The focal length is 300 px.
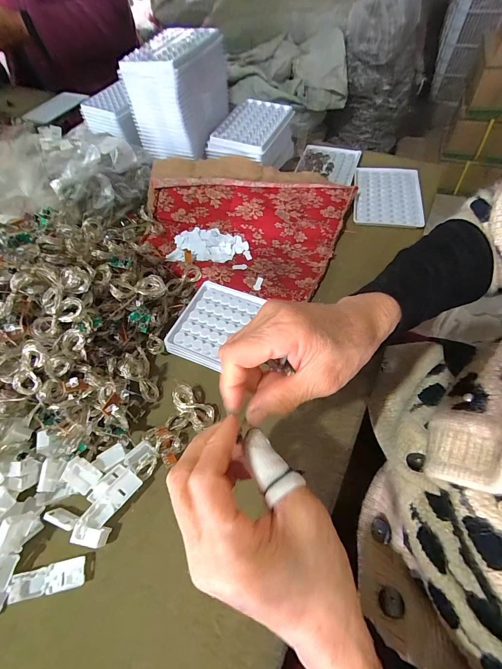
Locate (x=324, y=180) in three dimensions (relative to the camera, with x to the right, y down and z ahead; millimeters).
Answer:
(106, -223, 431)

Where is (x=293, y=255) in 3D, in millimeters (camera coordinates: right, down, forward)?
(57, -105, 397)

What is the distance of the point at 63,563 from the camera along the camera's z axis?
0.24 metres

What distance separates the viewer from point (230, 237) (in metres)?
0.41

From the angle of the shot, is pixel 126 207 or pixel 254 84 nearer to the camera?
pixel 126 207

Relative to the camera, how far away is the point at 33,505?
0.875 ft

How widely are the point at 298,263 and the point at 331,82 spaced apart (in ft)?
4.37

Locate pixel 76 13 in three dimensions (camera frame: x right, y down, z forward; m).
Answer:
(-0.457, -0.839, 0.778)

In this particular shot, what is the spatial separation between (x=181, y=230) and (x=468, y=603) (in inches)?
19.40

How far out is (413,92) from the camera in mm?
1432

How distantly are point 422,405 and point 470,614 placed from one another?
0.543 ft

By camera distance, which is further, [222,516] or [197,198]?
[197,198]

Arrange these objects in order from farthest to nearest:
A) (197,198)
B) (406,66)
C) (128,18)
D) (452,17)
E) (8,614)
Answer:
(452,17) → (406,66) → (128,18) → (197,198) → (8,614)

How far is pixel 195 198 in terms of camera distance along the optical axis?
428 millimetres

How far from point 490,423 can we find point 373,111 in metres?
1.61

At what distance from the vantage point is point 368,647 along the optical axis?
147 mm

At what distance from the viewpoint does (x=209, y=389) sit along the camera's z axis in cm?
31.5

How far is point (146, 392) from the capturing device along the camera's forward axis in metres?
0.30

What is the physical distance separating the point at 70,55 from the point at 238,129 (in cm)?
81.2

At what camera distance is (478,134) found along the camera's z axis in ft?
4.26

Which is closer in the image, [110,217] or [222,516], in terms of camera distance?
[222,516]

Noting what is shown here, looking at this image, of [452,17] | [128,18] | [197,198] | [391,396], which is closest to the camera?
[391,396]

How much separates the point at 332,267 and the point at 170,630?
0.41 meters
